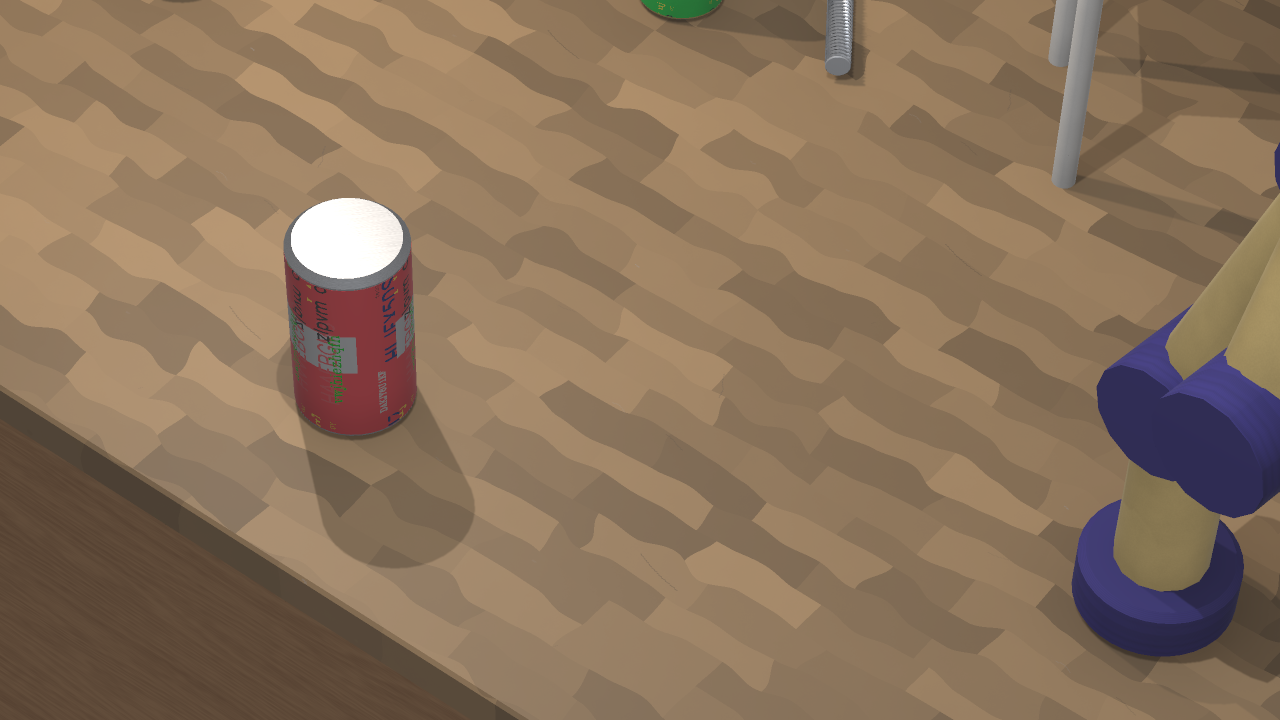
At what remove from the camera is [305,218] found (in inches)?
74.33

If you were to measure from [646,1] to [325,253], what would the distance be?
0.378 m

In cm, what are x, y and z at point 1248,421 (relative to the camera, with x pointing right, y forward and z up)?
(26.6, 159.4, -2.7)

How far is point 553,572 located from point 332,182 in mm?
311

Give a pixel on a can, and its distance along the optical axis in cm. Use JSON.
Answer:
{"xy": [351, 315], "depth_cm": 187.5}

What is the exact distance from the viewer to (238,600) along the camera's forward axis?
285.4cm

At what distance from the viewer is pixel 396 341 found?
190.6 cm

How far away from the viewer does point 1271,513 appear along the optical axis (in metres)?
1.927

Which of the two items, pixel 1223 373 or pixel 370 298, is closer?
pixel 1223 373

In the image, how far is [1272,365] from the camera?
1598 mm

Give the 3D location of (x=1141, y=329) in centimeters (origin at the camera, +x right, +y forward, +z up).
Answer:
(27.7, 201.4, 1.7)

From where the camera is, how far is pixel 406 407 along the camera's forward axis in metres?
1.952

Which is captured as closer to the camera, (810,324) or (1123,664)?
(1123,664)

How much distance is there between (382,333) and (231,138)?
0.844ft

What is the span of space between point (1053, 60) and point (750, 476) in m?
0.372

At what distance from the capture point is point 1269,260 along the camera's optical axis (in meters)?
1.606

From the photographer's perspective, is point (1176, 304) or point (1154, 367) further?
point (1176, 304)

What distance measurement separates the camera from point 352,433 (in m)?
1.943
